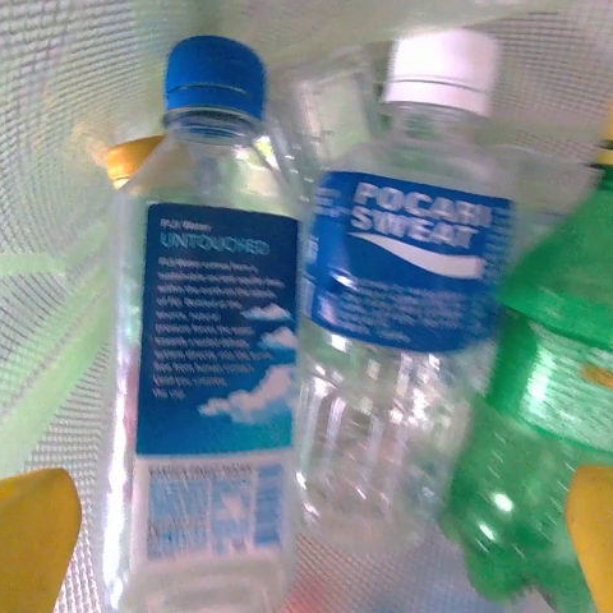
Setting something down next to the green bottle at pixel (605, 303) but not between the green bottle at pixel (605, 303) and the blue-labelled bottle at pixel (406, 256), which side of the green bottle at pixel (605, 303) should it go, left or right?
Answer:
right
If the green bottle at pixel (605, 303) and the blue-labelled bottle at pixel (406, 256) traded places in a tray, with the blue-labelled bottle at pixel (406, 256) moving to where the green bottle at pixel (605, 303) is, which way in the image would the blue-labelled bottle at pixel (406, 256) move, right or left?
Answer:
right
